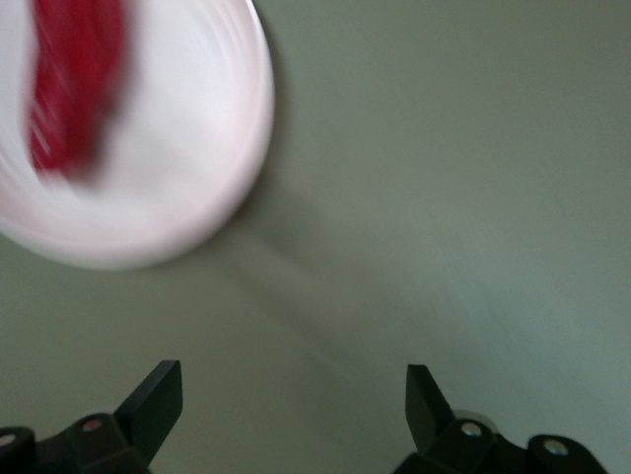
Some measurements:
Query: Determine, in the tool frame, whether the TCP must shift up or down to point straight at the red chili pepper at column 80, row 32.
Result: Up.
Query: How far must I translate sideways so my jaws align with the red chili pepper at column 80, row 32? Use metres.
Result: 0.112 metres to the left.
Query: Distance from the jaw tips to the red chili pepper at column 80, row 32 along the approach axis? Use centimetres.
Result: About 4.5 centimetres.
